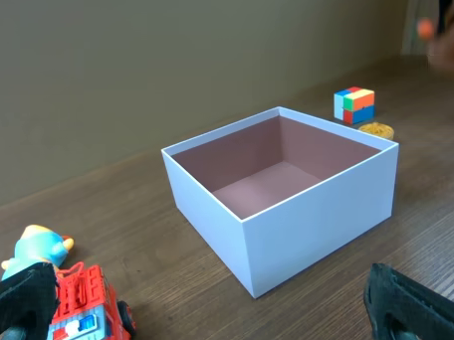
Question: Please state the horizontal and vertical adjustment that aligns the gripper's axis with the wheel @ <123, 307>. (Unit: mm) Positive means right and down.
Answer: -75, 161

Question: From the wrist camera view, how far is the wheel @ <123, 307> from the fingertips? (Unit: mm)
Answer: 216

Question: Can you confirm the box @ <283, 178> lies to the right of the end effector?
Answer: yes

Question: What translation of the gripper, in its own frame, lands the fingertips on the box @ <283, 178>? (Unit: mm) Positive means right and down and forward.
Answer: 102, 150, 339

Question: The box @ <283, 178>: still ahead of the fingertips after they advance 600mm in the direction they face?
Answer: no

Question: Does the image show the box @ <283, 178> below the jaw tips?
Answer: no

